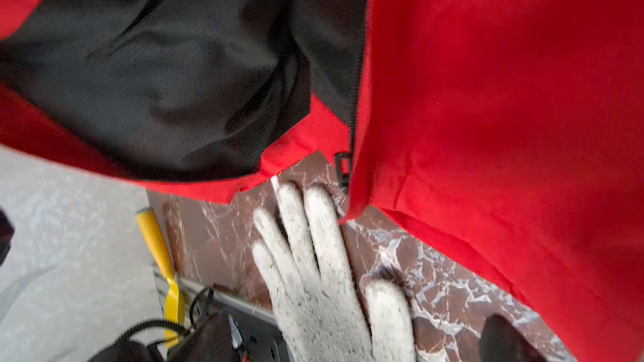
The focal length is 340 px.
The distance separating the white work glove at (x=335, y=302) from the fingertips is 15.5 centimetres.
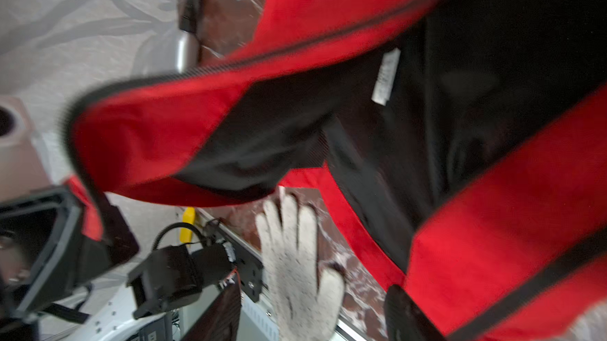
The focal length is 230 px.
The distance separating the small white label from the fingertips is 16.7 centimetres.
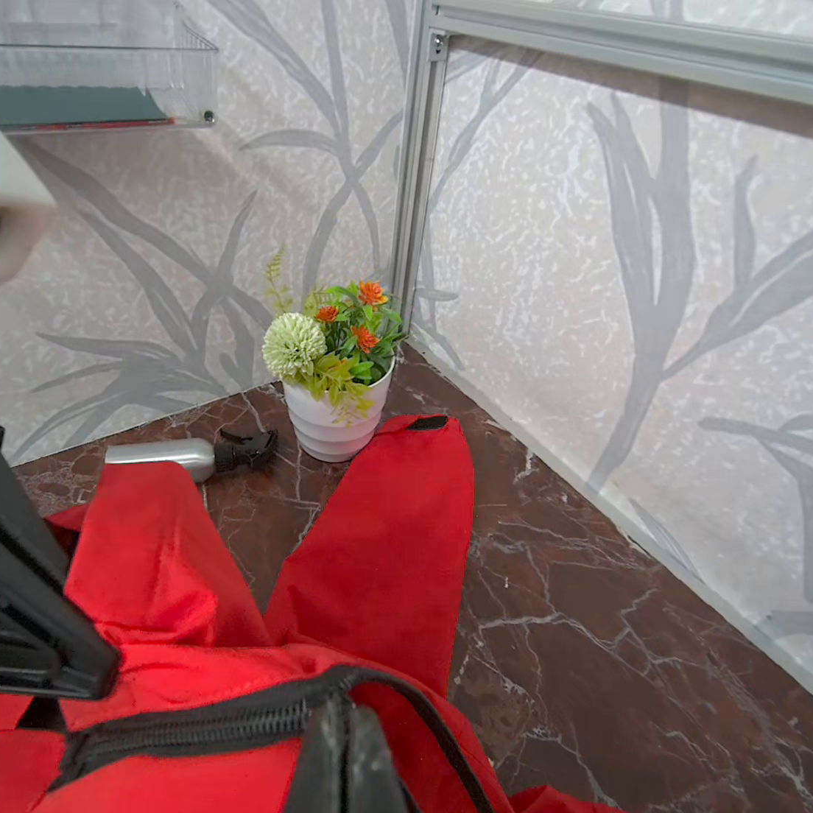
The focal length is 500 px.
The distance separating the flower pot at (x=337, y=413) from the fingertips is 43.4 centimetres.
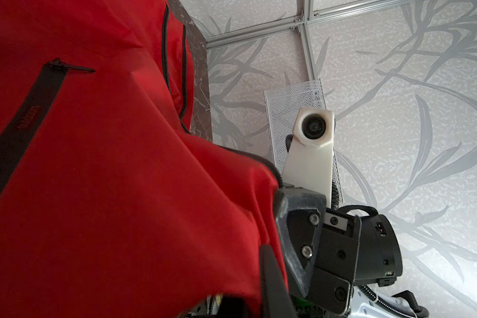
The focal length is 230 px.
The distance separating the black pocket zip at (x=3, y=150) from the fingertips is 17.8 centimetres.
